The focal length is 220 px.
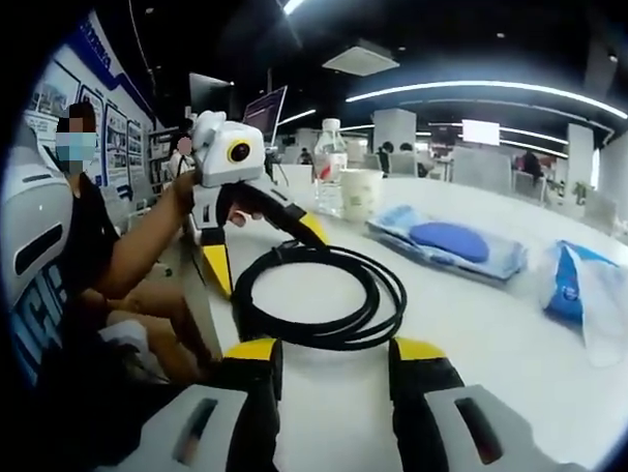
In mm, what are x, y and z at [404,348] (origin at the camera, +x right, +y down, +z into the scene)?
(43, 55, 90)

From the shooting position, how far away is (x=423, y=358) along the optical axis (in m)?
0.08

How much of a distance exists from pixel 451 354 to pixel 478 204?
60.6cm

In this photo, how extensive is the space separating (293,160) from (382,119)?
318.2cm

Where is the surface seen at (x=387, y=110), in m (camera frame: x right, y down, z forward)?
(1.701, -3.054, 4.443)

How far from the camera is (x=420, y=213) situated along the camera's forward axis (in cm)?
31.3

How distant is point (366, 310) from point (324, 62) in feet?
13.12

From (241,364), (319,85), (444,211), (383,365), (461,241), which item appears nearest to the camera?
(241,364)

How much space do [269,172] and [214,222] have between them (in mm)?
774

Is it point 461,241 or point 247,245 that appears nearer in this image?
point 461,241

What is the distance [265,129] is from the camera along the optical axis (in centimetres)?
74.5

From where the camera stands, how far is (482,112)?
324.1 centimetres

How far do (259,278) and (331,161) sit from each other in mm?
253

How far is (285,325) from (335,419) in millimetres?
66

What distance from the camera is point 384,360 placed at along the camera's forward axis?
0.11 metres

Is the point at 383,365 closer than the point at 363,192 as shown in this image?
Yes

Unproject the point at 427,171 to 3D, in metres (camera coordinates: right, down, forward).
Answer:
(1.599, -0.938, 2.725)

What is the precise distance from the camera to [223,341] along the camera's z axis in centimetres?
13.1

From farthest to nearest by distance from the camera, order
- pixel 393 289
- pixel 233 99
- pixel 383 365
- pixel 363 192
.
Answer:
pixel 233 99, pixel 363 192, pixel 393 289, pixel 383 365

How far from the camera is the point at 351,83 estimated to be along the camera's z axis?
395.2cm

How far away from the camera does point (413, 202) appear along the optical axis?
1.672ft

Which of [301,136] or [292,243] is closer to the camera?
[292,243]

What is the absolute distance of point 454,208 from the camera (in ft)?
1.51
